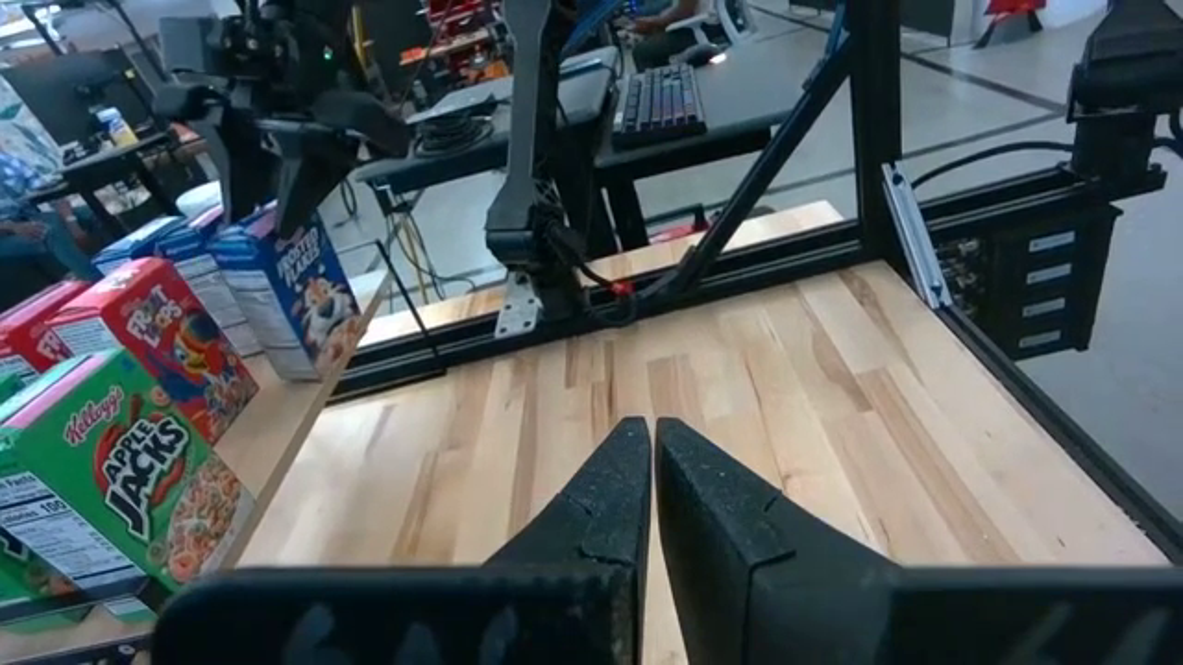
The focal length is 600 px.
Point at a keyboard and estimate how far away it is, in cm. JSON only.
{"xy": [658, 111], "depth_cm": 104.9}
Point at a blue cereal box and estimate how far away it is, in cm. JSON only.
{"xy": [281, 270], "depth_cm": 46.0}
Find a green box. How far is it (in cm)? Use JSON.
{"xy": [124, 501], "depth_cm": 27.8}
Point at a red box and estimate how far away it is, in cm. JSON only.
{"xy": [137, 313], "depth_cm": 39.1}
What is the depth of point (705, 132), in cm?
97.9
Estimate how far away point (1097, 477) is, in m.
0.38
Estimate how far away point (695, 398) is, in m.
0.55
